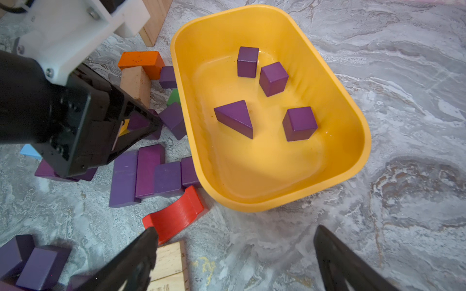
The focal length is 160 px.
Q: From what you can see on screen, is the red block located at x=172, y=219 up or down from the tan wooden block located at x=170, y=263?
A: up
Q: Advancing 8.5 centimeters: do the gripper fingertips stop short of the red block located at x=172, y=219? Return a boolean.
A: false
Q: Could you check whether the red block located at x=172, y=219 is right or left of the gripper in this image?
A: left
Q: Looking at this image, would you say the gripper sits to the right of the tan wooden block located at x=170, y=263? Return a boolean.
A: true
